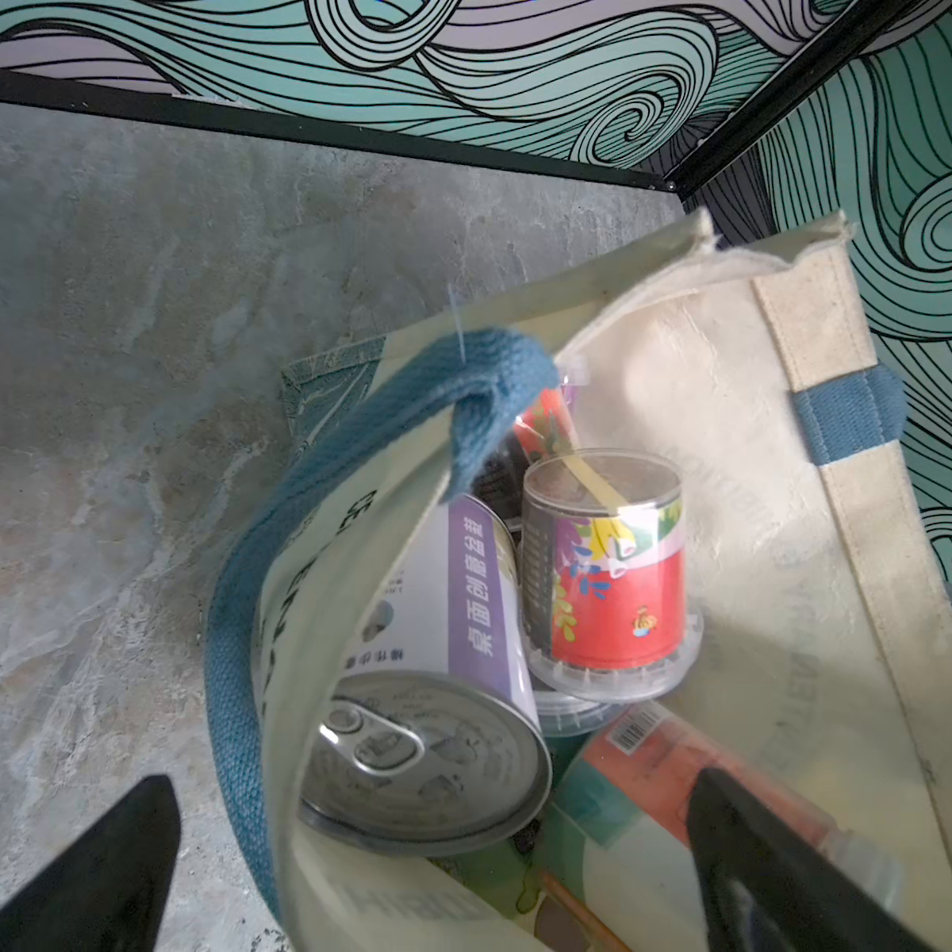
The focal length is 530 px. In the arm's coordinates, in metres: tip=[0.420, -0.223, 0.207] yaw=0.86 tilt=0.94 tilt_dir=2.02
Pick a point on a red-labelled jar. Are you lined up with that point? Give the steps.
Red-labelled jar: at (612, 577)
Going straight down, the gripper lands at: (237, 735)
Error right in the image ≈ 0.087 m
Error up in the image ≈ 0.050 m
Image right, in the arm's axes = (cos(yaw), sin(yaw)) = (cos(0.86), sin(0.86)) = (0.652, 0.758)
Image up, in the arm's axes = (-sin(yaw), cos(yaw)) = (-0.758, 0.652)
Move = error right · image right + error up · image up = 0.087 · (0.652, 0.758) + 0.050 · (-0.758, 0.652) = (0.019, 0.099) m
New position = tip + move = (0.420, -0.223) + (0.019, 0.099) = (0.439, -0.124) m
Distance to move = √(0.019² + 0.099²) = 0.101 m
Lined up (within 0.02 m)? 0.101 ≥ 0.02, so no
